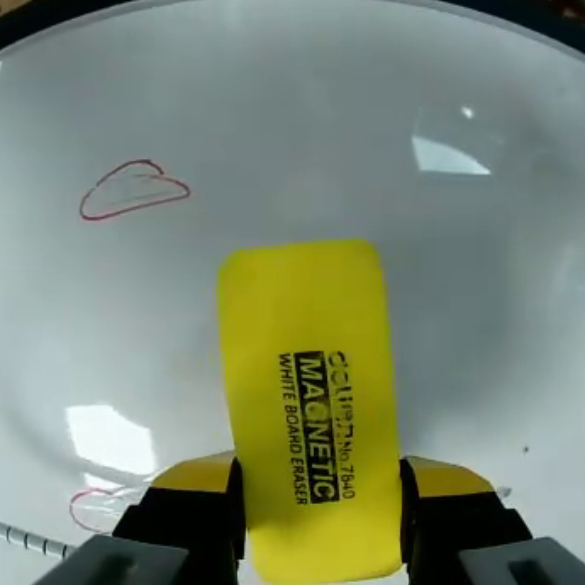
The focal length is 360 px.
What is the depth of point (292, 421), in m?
0.092
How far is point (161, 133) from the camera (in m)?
0.151
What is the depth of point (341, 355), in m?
0.095
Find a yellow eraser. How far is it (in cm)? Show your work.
Location: (304, 312)
Edge pixels: (230, 419), (394, 406)
Apparent size = sqrt((394 - 230)**2 + (419 - 406)**2) = 165 px
Physical size ~ 4.5 cm
Distance = focal length * physical size / apparent size = 360 * 4.5 / 165 = 9.8 cm
